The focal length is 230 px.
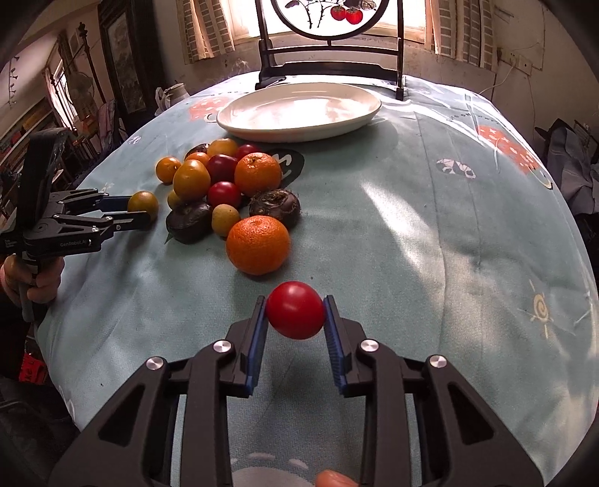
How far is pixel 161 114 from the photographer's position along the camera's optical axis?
1.517 feet

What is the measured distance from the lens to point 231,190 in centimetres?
19.8

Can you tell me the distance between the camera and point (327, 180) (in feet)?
0.72

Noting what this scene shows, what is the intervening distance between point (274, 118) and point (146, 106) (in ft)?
5.13

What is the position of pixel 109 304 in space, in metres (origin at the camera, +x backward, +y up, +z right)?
(-0.157, -0.056, -0.175)

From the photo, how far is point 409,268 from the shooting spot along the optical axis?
0.15 m

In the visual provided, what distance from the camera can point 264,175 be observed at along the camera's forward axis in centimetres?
19.6

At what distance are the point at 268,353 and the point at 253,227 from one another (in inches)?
3.16

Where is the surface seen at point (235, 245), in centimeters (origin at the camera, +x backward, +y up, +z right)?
(-14.8, -0.1, -4.0)

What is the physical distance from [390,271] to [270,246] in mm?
82

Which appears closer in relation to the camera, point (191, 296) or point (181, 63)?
point (191, 296)

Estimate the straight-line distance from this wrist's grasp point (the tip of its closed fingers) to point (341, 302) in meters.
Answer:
0.03

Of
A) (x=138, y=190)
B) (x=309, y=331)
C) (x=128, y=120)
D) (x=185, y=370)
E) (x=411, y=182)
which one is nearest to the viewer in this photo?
(x=185, y=370)

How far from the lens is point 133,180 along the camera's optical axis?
0.29 metres

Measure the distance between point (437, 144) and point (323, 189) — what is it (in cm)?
17.8

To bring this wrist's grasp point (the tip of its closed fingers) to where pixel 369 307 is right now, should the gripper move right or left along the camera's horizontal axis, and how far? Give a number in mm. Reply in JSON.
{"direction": "right", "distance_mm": 44}

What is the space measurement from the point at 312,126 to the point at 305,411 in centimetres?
25.3

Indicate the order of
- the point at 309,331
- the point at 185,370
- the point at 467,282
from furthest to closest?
the point at 467,282 → the point at 309,331 → the point at 185,370

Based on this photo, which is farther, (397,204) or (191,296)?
(397,204)

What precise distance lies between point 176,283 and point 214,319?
5.1 centimetres

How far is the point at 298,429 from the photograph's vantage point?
0.09 meters

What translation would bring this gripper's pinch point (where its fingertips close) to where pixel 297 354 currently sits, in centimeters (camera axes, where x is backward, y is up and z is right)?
(0.5, -2.7, -0.1)

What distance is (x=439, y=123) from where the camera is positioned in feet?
0.91

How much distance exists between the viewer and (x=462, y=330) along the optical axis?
0.11 meters

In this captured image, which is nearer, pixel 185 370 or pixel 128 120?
pixel 185 370

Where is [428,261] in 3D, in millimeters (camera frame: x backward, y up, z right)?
(-146, -12, 95)

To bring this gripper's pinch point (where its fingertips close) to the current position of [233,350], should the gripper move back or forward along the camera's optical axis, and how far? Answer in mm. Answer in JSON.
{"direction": "back", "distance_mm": 56}
